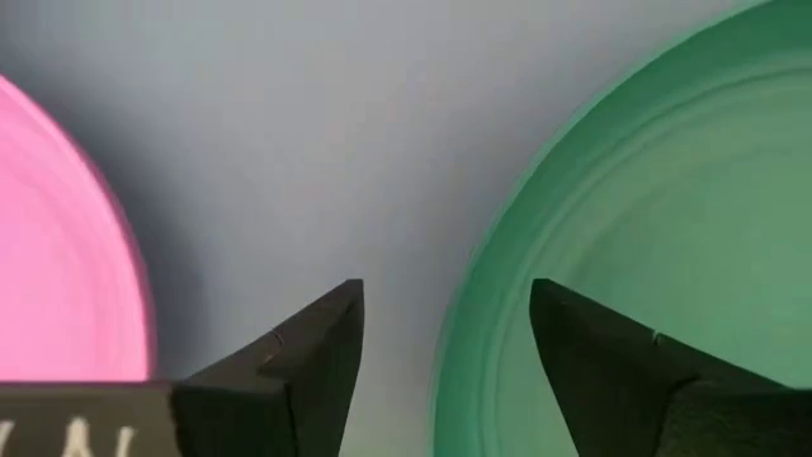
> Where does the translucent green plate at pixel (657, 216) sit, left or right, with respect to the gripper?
right
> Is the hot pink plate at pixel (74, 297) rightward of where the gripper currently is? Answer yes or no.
No.
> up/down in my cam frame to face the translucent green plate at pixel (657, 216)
up
